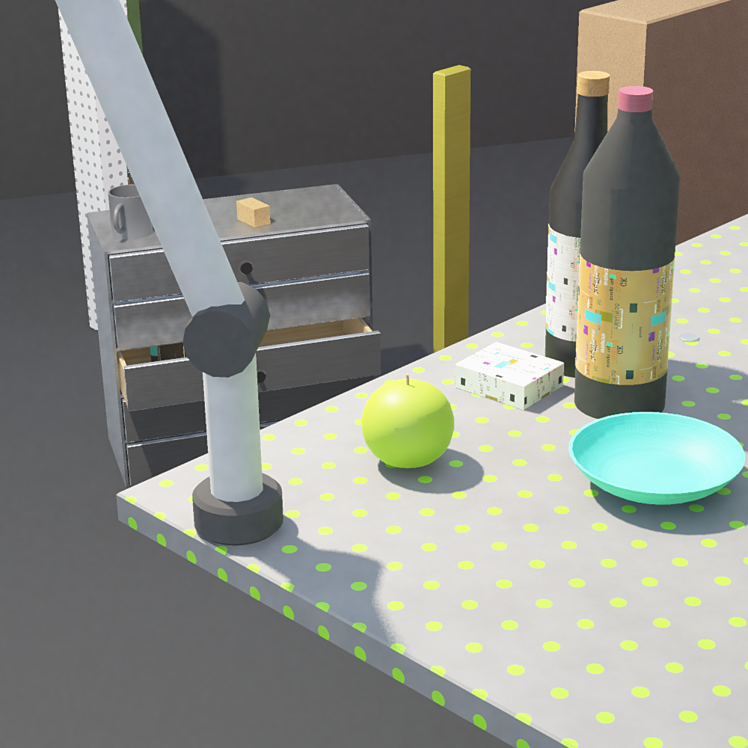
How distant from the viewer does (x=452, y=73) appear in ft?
10.815

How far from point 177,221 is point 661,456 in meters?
0.506

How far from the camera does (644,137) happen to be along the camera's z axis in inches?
56.81

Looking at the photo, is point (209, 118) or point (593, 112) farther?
point (209, 118)

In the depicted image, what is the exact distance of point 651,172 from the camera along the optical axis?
4.732ft

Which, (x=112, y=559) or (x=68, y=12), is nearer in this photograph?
(x=68, y=12)

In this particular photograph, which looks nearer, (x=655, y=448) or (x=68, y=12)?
(x=68, y=12)

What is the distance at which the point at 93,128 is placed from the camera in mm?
3647

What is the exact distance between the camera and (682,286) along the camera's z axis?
72.74 inches

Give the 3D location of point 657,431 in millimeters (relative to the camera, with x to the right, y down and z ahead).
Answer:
(259, 53, 1481)

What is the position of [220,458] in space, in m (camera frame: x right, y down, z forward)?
(-0.126, 0.069, 1.328)

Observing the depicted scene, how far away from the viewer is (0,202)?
15.728 ft

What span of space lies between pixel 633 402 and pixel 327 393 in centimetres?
174.1

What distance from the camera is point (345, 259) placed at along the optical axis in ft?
10.272

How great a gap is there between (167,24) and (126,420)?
1971mm

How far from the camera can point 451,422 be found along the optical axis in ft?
4.735

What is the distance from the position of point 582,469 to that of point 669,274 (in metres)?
0.224
